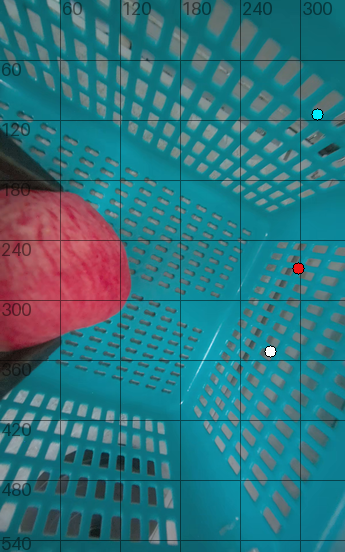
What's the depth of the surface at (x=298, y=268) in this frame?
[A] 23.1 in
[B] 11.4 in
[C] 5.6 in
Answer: [C] 5.6 in
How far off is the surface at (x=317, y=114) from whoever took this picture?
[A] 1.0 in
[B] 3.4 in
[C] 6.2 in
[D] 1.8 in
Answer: [B] 3.4 in
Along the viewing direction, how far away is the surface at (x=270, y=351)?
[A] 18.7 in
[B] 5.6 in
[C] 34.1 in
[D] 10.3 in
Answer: [B] 5.6 in
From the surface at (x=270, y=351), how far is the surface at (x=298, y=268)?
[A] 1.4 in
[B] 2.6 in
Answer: [B] 2.6 in
